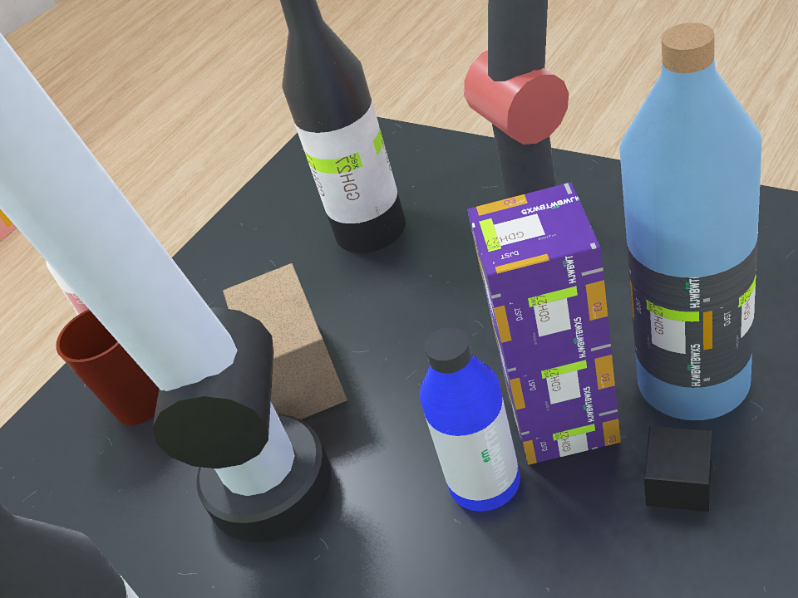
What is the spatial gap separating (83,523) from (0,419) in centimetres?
117.4

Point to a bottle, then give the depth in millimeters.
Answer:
[468,423], 658 millimeters

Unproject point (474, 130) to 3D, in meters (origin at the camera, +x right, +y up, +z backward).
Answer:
(0.173, 0.386, -2.205)

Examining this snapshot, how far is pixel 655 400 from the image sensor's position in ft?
2.480

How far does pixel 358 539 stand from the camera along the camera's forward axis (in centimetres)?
73.8

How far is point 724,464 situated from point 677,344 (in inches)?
4.00

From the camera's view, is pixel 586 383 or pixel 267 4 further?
pixel 267 4

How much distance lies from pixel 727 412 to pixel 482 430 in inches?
8.34

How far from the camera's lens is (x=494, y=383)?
666 millimetres

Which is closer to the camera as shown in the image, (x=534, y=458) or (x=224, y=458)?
(x=224, y=458)

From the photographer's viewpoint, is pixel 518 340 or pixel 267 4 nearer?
pixel 518 340

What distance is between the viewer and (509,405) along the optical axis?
79.8 cm

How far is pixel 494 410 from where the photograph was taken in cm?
66.5

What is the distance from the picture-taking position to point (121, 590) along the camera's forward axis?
56.2cm

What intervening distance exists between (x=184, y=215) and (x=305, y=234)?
1267 millimetres

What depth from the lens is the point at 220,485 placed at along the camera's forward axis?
76.0 centimetres

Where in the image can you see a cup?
[107,370]

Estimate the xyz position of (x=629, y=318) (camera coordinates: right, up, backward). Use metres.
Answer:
(0.201, -0.017, -0.837)

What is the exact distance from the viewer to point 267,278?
33.72 inches
